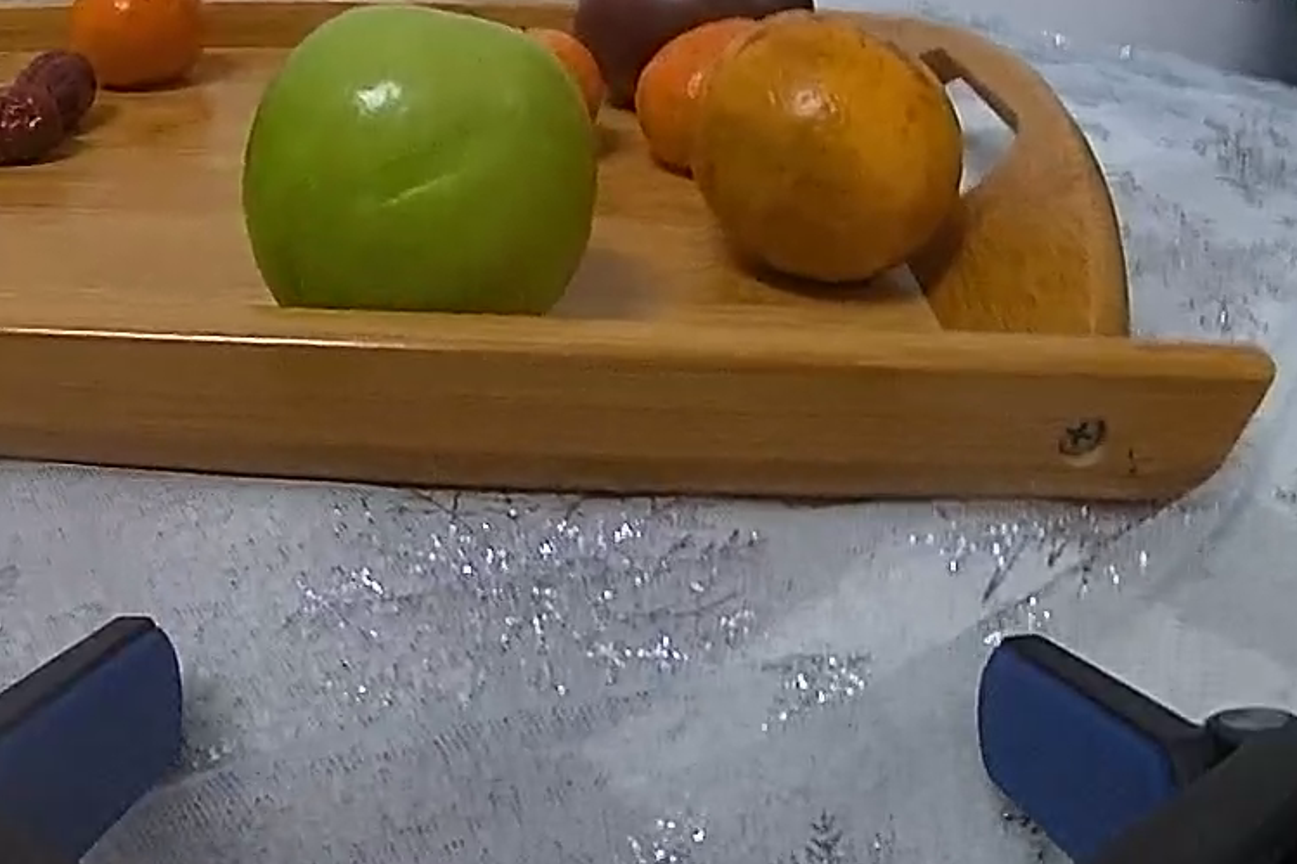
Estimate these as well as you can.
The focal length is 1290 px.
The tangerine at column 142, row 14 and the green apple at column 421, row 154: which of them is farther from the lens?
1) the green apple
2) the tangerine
2)
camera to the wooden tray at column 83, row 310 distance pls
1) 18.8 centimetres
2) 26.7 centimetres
1)
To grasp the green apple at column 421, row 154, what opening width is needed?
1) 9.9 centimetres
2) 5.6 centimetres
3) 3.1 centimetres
2)
